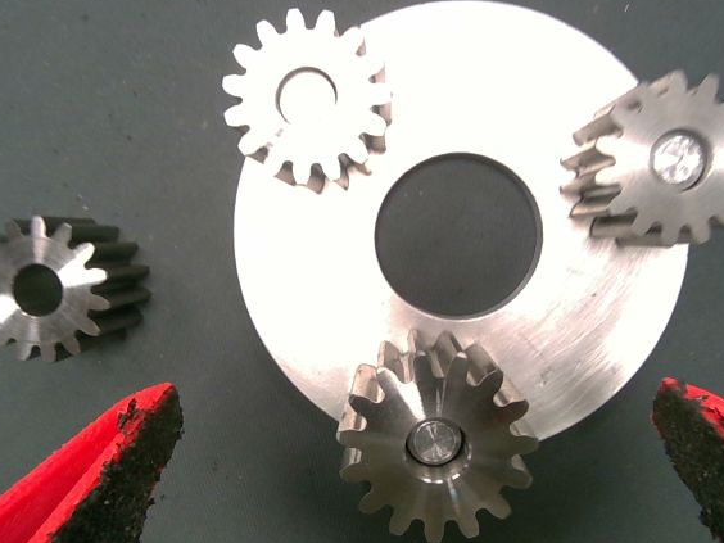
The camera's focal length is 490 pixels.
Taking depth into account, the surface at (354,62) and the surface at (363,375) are 8.3 centimeters apart.
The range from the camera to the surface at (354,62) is 12.1 centimeters.
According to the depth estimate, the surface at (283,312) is 15.3 centimeters from the camera.
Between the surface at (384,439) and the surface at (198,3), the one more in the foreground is the surface at (384,439).
